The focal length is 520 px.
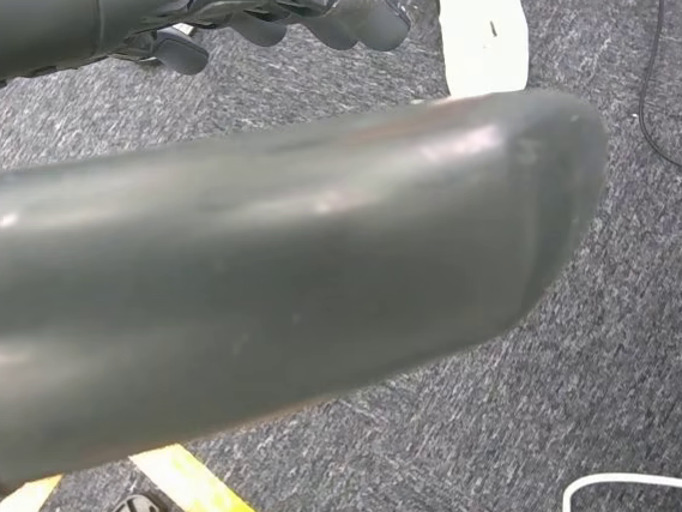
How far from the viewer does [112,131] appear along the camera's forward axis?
77.9 centimetres

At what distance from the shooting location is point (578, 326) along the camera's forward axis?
1.877 feet

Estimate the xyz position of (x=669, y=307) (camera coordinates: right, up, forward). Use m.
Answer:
(0.330, -0.052, 0.562)

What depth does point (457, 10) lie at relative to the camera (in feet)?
2.17

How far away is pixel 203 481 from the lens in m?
0.61

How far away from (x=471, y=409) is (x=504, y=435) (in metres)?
0.04

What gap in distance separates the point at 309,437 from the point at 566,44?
55.6cm

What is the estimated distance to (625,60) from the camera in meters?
0.63

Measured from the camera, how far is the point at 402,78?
693mm

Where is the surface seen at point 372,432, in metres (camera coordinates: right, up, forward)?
(0.033, -0.196, 0.587)

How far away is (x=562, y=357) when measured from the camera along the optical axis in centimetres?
56.9

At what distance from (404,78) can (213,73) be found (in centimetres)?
28.5

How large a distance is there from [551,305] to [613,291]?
0.06 metres

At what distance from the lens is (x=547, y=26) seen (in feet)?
2.14

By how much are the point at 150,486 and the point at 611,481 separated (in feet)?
1.65

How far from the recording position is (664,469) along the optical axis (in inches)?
20.97

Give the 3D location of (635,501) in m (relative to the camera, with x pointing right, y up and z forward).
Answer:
(0.279, -0.234, 0.530)

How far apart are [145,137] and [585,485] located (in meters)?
0.71
